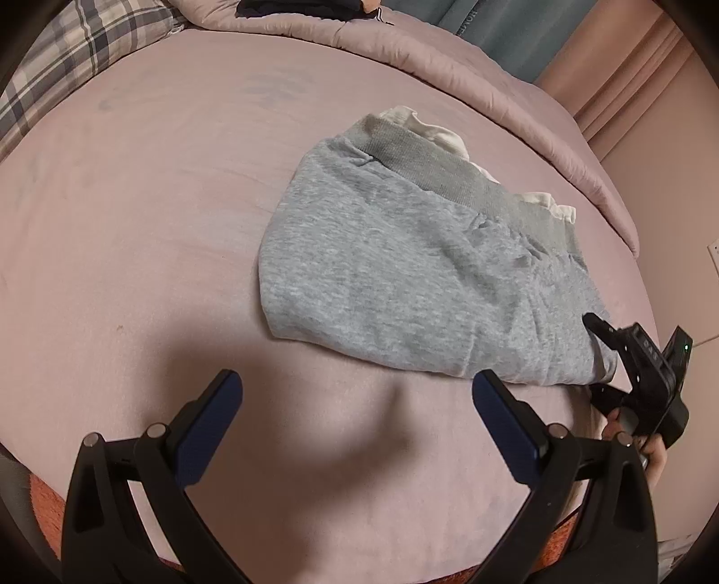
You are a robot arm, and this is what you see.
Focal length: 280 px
> How far is the spot at (142,311) from where the picture was taken?
12.8 centimetres
> Could you estimate how far the spot at (490,400) is from the camera?
9.4 centimetres
> Locate the pink bed sheet with one point. (Use 'NOT_FOUND' if it's out of view.)
(157,202)
> Where in the image do you see a rolled pink duvet, and how far from the camera (in centimetres)? (Use 'NOT_FOUND' if it's out of view.)
(450,68), 41.6 centimetres
